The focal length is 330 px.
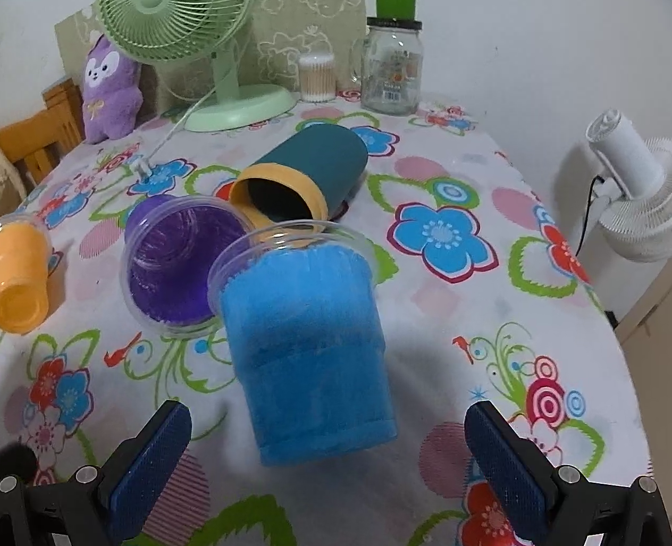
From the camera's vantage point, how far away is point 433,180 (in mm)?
285

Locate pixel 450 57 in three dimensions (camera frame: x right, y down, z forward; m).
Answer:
(0.197, -0.379, 0.453)

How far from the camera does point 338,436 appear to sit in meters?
0.092

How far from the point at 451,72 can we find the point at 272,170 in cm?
47.8

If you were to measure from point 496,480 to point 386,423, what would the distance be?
4.3 centimetres

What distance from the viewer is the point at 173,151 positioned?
359mm

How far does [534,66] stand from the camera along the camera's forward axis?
0.432 metres

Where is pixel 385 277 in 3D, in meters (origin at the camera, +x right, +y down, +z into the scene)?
(0.031, 0.002, 0.201)

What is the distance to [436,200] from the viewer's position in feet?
0.860

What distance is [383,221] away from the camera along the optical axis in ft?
0.786

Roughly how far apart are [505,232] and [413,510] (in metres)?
0.211

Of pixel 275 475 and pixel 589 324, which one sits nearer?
pixel 275 475

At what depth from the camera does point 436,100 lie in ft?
1.588

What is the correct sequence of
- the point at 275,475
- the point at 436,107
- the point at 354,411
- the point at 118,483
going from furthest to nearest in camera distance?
the point at 436,107
the point at 275,475
the point at 354,411
the point at 118,483

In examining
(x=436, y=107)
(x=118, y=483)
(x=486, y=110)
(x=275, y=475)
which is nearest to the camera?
(x=118, y=483)

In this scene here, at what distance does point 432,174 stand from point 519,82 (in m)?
0.404

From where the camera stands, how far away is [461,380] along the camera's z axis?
15.3 centimetres

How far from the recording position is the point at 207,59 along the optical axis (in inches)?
18.05

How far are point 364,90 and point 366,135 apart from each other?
11.0 centimetres

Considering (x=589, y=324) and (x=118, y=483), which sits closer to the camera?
(x=118, y=483)

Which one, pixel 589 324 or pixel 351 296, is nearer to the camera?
pixel 351 296

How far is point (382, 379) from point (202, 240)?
15.1 centimetres

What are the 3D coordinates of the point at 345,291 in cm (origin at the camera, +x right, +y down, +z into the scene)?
(0.3, 0.6, 11.5)
